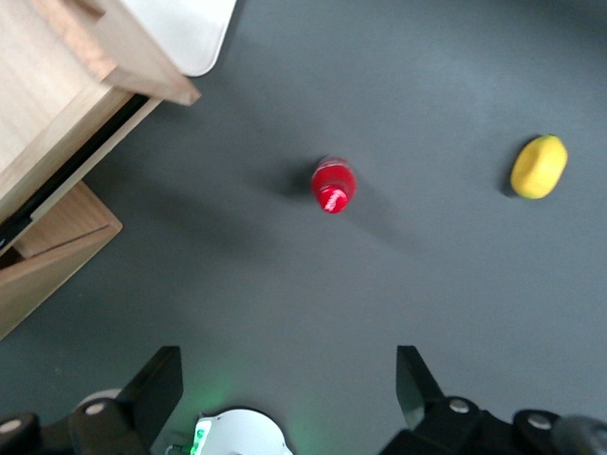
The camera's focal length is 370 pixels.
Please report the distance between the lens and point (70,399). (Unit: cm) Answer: Somewhere near 69 cm.
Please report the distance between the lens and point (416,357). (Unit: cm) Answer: Somewhere near 12 cm.
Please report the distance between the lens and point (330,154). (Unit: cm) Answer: Somewhere near 53 cm.
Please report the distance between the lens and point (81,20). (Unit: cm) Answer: Somewhere near 22 cm.
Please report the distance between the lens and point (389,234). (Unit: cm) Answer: Somewhere near 55 cm.
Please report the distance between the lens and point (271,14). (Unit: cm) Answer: Somewhere near 48 cm.
